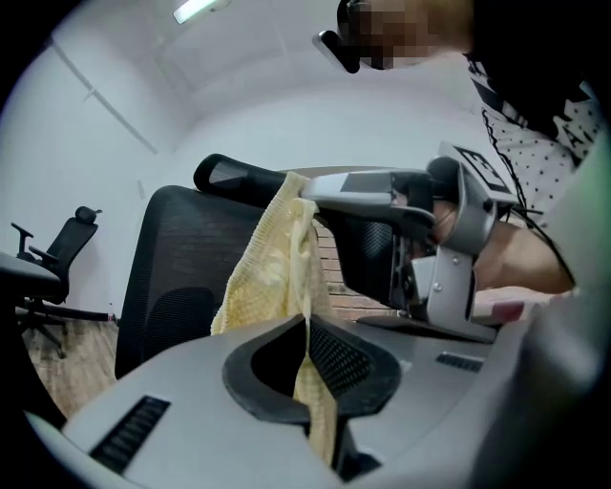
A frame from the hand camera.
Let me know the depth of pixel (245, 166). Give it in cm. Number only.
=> 49.7
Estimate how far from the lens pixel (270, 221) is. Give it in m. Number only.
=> 0.120
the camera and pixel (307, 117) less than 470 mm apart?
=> nope
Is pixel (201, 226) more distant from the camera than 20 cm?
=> yep
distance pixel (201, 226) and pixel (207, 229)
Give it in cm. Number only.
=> 1.8
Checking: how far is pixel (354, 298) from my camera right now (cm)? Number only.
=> 64.5
